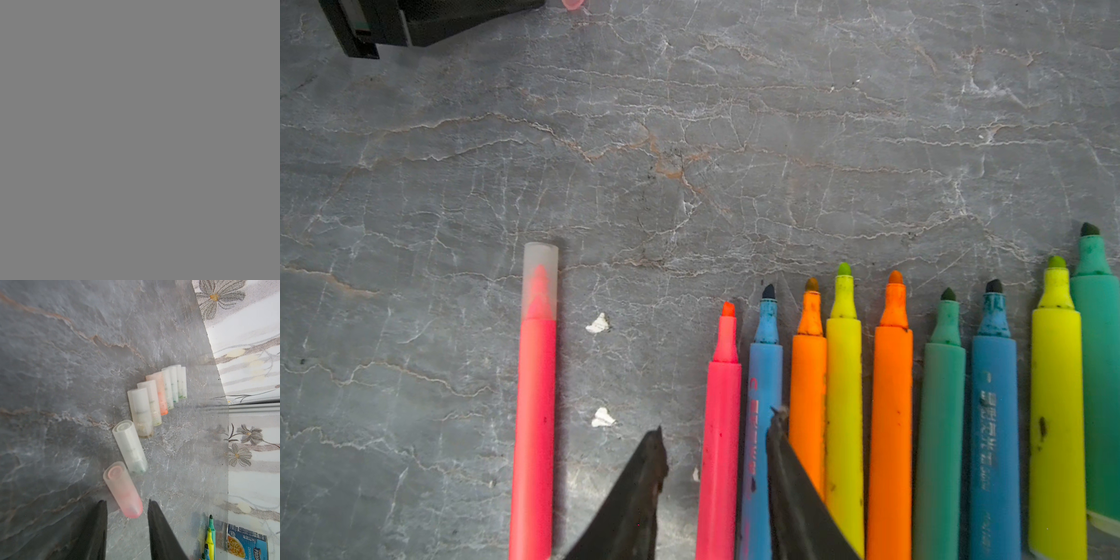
The Euclidean distance from the pink cap at [123, 490] to the spot at [88, 378] measures 7.1cm.
The pink cap at [123, 490] is at a depth of 10.4cm.
Relative to the camera, the spot at [110, 313] sits at a depth of 10.7cm.
Along the camera's viewing axis, the spot at [88, 378] is 9.0cm out.
In this photo, of the spot at [223, 542] and the spot at [266, 344], the more distant one is the spot at [223, 542].
The spot at [247, 541] sits 53.6cm from the camera.
